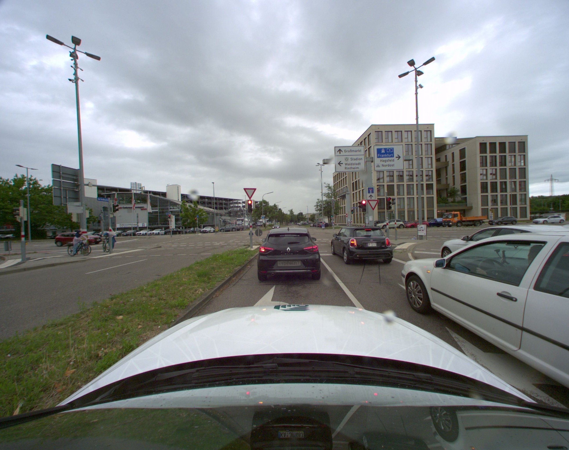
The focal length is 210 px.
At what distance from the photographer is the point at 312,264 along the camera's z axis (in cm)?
547

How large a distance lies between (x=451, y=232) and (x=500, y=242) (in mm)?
27219

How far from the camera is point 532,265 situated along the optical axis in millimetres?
2005

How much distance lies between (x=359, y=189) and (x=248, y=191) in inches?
2304

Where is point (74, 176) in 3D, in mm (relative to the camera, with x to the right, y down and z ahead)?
(-16197, -3552, 16113)

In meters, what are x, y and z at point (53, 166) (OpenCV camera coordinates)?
(-16.35, -3.92, 14.83)

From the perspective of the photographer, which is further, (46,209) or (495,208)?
(495,208)

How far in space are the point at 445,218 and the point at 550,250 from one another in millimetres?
44945

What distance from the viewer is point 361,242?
25.2 feet

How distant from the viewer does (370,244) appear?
25.1ft

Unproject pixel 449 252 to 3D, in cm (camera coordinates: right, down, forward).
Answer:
(227, 40, 301)

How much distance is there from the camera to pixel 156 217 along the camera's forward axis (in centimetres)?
7063

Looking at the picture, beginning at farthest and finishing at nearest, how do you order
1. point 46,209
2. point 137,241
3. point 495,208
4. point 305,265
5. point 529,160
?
point 529,160
point 495,208
point 46,209
point 137,241
point 305,265

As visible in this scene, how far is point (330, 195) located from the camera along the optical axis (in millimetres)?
57588

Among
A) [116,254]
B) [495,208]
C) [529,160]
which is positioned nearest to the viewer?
[116,254]

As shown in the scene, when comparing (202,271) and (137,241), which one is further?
(137,241)

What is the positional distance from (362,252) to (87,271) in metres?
10.1

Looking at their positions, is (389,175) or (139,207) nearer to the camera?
(389,175)

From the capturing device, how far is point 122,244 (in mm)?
22969

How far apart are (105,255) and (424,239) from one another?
22.5 metres

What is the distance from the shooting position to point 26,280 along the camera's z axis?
669 centimetres

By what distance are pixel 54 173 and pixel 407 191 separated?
208 feet

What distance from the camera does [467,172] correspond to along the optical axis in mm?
60496
